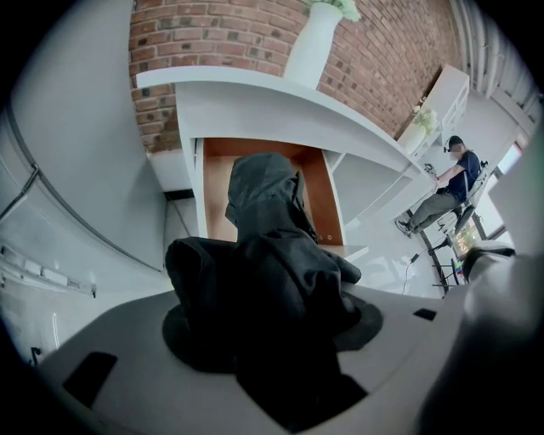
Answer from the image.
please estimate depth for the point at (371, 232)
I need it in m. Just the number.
1.107
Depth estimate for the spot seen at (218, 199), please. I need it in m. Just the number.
0.283
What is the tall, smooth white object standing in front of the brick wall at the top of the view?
It is a vase.
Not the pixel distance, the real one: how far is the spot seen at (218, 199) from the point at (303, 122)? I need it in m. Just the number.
0.232
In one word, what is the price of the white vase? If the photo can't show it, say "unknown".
Unknown
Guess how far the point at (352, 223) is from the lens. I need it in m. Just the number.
1.037
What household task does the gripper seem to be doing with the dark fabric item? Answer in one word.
Storing
